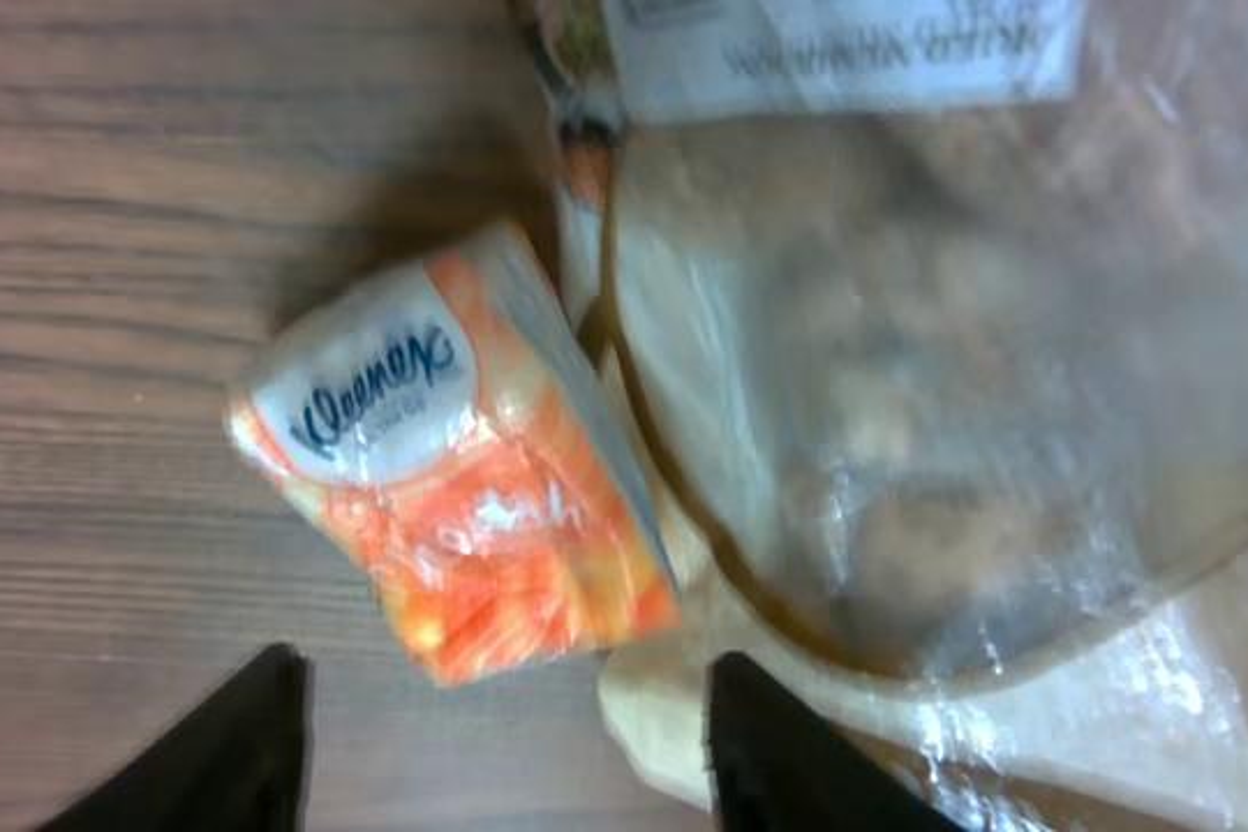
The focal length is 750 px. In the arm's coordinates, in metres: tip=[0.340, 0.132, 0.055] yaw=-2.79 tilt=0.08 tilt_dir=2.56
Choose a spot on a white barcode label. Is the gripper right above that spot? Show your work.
White barcode label: at (715, 56)
Where the gripper would land: (519, 544)
Gap right in the image ≈ 0.022 m
Gap up in the image ≈ 0.071 m
Image right, in the arm's axes = (cos(yaw), sin(yaw)) = (cos(-2.79), sin(-2.79)) = (-0.939, -0.344)
Image up, in the arm's axes = (-sin(yaw), cos(yaw)) = (0.344, -0.939)
Move = gap right × image right + gap up × image up = 0.022 × (-0.939, -0.344) + 0.071 × (0.344, -0.939) = (0.004, -0.074) m
Goal = tip + move = (0.340, 0.132) + (0.004, -0.074) = (0.344, 0.058) m
Distance to move = √(0.004² + (-0.074)²) = 0.074 m
Lined up (within 0.02 m)? 0.074 ≥ 0.02, so no
